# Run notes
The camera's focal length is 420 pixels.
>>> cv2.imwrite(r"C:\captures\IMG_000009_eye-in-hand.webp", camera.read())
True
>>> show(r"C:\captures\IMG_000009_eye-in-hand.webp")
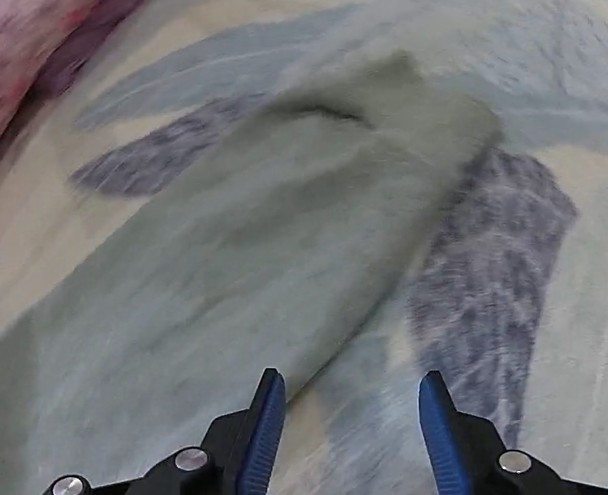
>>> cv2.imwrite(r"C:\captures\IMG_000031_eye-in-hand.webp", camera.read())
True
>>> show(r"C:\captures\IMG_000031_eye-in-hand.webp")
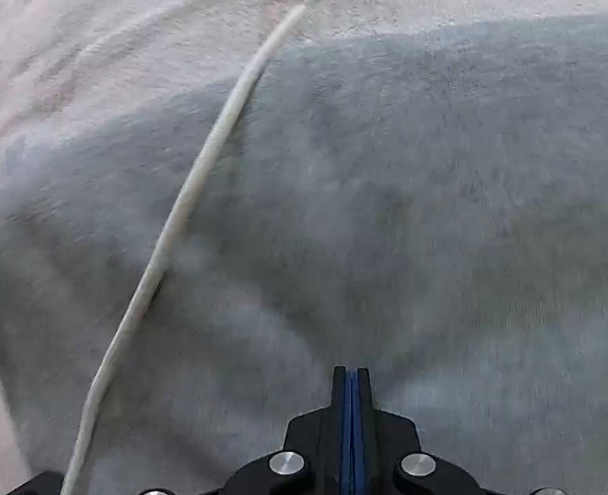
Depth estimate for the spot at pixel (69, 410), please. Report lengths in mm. Around 156 millimeters.
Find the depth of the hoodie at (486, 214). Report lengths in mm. Around 121 millimeters.
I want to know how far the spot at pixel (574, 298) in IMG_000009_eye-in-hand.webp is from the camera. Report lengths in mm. Around 168 millimeters.
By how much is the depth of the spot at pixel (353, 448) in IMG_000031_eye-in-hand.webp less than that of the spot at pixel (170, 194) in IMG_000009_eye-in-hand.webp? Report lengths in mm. 173 millimeters.
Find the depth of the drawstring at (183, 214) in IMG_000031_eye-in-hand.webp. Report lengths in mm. Around 148 millimeters.
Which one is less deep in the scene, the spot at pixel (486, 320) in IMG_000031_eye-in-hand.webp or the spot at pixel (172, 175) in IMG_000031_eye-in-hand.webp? The spot at pixel (486, 320) in IMG_000031_eye-in-hand.webp.
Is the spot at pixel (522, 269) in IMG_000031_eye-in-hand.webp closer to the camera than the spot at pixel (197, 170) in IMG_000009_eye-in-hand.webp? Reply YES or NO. YES.
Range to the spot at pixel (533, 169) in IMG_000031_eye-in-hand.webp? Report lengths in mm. Around 119 millimeters.
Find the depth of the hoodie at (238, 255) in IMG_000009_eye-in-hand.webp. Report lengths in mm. Around 221 millimeters.
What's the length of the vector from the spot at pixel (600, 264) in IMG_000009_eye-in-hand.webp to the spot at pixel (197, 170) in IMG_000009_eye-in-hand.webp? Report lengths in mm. Around 234 millimeters.
